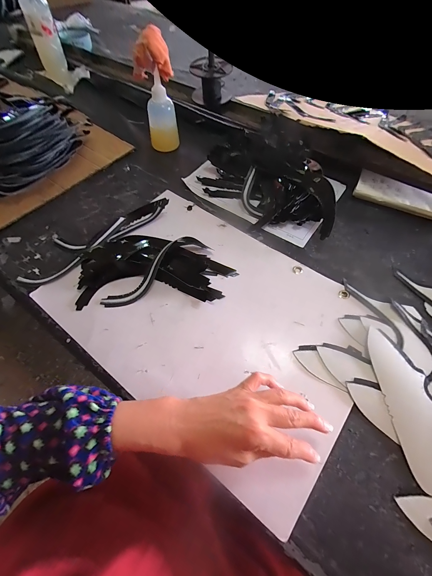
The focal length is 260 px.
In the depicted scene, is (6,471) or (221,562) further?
(221,562)

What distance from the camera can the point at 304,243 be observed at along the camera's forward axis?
18.25 inches

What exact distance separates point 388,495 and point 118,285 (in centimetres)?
43.6

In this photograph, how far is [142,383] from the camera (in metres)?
0.342

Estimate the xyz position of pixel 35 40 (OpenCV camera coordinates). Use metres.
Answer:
(-0.520, -0.713, 0.744)

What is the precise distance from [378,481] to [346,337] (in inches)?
6.46

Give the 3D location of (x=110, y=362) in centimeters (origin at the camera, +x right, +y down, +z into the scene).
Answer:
(-14.7, 10.3, 35.9)

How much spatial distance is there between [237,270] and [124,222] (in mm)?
232

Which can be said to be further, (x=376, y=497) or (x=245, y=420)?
(x=376, y=497)

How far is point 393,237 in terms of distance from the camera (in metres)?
0.473

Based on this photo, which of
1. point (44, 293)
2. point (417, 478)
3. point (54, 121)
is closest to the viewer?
point (417, 478)

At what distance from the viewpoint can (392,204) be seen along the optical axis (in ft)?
1.652

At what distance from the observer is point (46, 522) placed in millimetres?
347

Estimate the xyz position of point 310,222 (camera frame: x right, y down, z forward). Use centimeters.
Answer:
(17.7, -12.3, 48.4)

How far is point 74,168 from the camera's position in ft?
1.905

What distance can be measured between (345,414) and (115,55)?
4.223 ft

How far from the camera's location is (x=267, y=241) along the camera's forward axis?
470 mm

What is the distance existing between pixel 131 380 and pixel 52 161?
0.479 metres

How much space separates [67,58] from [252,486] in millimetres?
1180

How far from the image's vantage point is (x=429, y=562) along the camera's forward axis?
248 mm

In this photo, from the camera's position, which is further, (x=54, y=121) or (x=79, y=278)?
(x=54, y=121)

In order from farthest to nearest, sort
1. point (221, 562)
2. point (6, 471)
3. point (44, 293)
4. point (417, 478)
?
point (44, 293) > point (221, 562) > point (417, 478) > point (6, 471)

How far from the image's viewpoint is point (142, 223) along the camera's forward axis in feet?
1.613
